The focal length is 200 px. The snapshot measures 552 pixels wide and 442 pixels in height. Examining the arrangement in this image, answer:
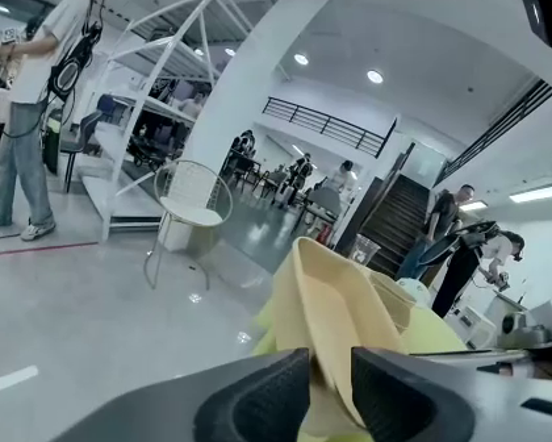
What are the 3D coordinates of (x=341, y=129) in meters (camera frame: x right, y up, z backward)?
(2.160, 3.327, -6.645)

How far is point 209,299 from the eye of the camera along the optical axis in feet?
4.155

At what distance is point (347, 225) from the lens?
2.769 meters

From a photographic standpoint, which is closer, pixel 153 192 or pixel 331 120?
pixel 153 192

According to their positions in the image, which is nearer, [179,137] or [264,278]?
[264,278]

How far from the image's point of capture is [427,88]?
4369mm

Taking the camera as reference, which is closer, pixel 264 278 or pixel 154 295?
pixel 154 295

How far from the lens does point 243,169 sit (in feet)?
13.607

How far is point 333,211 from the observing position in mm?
2427

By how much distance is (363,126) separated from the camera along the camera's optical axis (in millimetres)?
6412

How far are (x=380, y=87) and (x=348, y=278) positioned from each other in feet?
25.727

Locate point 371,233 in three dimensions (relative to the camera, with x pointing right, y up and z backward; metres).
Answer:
(1.736, -0.199, -3.363)

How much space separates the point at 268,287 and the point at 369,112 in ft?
24.311

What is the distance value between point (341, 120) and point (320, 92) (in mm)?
1547

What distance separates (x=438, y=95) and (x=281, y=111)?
5501 mm

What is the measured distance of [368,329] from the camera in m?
0.148

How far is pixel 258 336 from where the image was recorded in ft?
3.598
